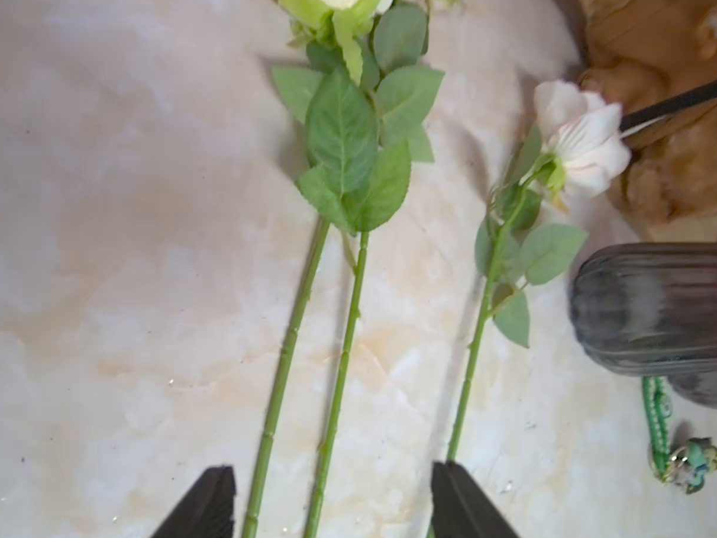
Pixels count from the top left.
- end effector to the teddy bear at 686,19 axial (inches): 11.9
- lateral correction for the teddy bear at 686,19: right
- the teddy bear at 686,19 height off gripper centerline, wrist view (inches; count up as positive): 4.1
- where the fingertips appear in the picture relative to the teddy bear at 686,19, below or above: below
